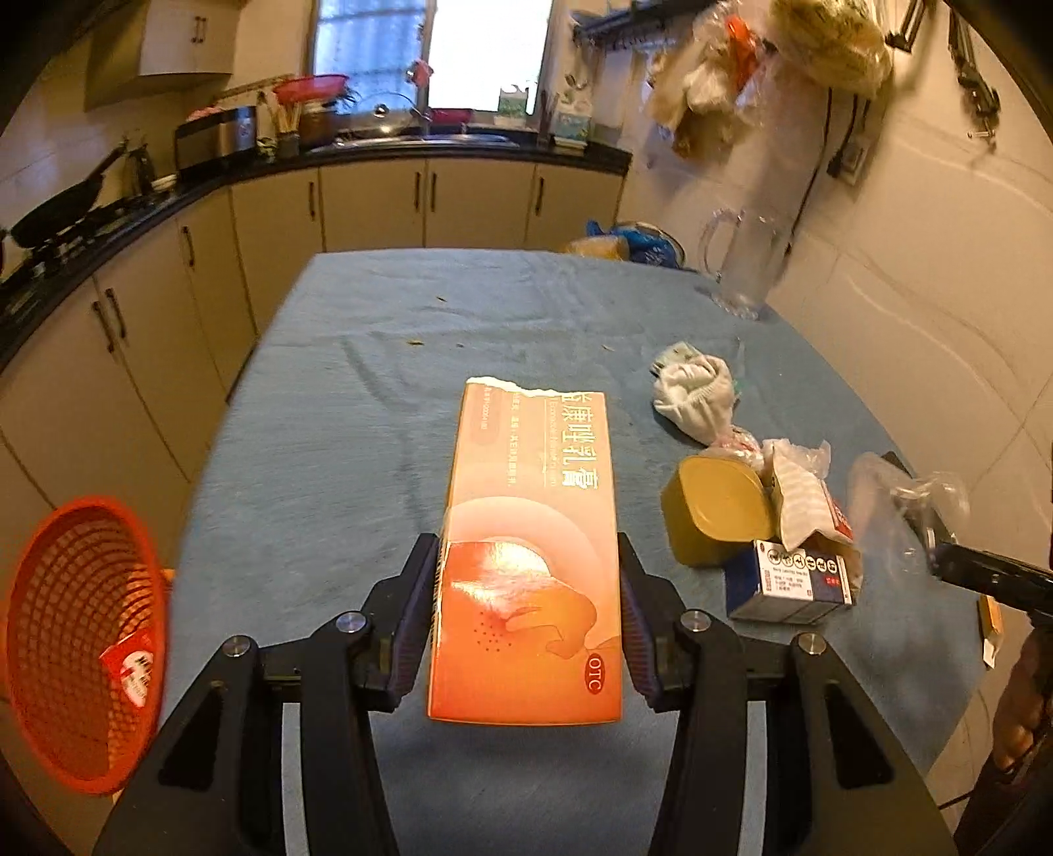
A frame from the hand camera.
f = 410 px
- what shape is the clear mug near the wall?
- Tall cylinder with a side handle
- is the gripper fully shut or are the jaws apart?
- The jaws are apart, with a box between them.
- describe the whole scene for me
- It's a kitchen with pale cabinets, a dark countertop and a bright window over the sink. A table with a blue cover fills the middle, with small packages and a clear mug along its right side. An orange-red mesh basket sits at the lower left, and a black two-jaw gripper is in the foreground.
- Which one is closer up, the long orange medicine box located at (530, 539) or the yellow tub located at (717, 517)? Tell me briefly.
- That would be the long orange medicine box.
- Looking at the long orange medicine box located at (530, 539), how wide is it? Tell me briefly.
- Somewhere near 48 millimetres.
